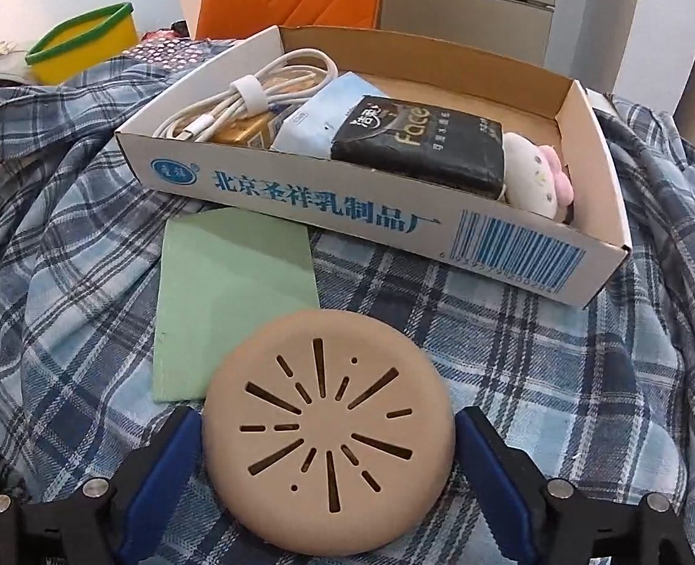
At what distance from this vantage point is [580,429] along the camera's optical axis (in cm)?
11.7

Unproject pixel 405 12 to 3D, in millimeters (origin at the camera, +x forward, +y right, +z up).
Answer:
(787, 159, 705)

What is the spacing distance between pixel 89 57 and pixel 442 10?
830 mm

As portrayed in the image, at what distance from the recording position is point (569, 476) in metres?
0.11

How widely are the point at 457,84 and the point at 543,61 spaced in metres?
0.81

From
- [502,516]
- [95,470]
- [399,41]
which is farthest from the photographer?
[399,41]

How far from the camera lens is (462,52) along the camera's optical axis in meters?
0.23

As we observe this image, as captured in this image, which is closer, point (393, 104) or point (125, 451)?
point (125, 451)

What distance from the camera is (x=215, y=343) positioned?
0.14 metres

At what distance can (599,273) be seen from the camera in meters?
0.12

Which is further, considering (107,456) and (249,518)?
(107,456)

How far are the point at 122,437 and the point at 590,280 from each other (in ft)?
0.63

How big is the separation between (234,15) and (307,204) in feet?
1.70

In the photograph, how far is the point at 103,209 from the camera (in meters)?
0.20

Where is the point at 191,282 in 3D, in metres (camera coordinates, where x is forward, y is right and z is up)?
(0.153, -0.067, 0.001)

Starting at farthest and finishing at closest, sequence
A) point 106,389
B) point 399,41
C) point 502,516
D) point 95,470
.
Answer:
point 399,41
point 106,389
point 95,470
point 502,516

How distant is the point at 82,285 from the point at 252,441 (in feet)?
0.43

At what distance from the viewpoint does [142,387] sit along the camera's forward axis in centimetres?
13.2

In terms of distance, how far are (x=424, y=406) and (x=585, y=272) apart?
0.08 meters

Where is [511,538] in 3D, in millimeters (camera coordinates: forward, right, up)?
(63, 37, -55)

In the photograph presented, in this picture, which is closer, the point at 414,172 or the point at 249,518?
the point at 249,518

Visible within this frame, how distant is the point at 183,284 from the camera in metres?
0.15

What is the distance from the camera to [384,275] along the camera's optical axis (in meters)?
0.16
